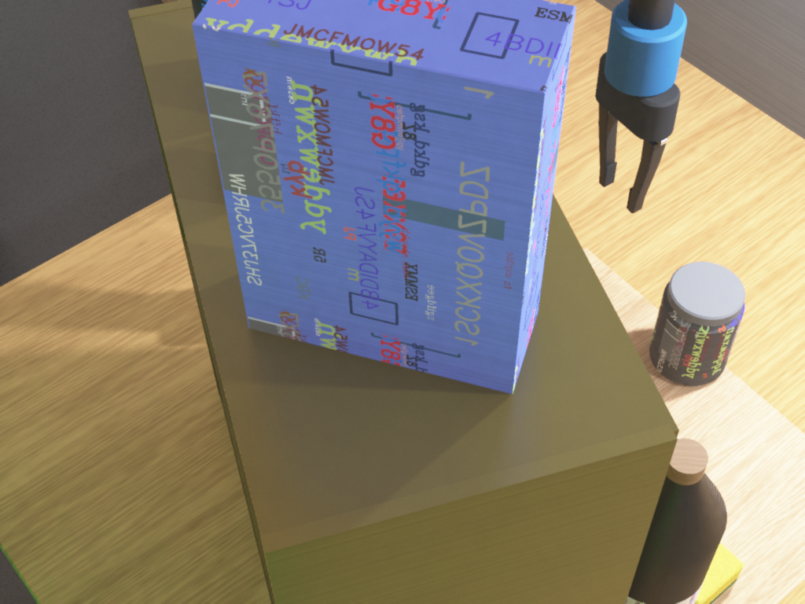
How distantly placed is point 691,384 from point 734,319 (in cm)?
9.8

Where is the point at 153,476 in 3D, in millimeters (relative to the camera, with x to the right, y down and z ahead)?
(-254, 177, 1199)

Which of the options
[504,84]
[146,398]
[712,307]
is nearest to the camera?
[504,84]

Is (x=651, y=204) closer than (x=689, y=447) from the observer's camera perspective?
No

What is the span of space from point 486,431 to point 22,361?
2.614 ft

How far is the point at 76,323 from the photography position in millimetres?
1324

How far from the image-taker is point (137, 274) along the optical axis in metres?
1.369

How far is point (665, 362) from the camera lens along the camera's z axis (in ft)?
4.082

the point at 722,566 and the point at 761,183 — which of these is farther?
the point at 761,183

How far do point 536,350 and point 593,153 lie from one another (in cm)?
85.0

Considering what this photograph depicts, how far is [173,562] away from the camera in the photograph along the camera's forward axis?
1.139 meters

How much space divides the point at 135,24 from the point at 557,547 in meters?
0.485

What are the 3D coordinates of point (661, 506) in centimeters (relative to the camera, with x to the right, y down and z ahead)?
(19.1, 15.0, 86.6)

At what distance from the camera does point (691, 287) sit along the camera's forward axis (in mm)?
1192

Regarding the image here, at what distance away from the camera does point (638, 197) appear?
1241mm

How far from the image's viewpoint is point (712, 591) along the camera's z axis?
1078mm

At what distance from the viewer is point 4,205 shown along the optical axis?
91.96 inches
